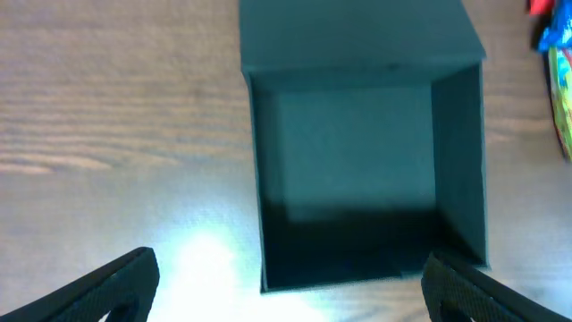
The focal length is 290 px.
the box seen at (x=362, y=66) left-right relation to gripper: Right
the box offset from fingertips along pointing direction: 6.8 inches
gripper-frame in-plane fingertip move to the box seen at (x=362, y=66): 2.4 inches to the right / 1.5 inches up
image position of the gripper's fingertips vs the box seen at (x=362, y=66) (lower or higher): Lower
